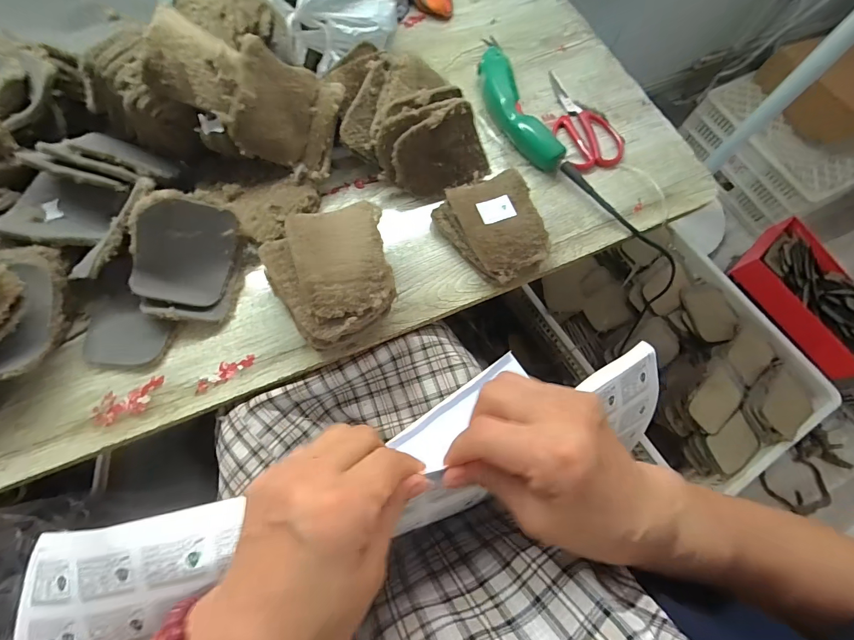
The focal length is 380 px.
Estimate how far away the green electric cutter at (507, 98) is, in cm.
55.3
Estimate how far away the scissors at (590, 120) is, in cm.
56.1
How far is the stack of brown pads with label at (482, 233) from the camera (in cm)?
47.3
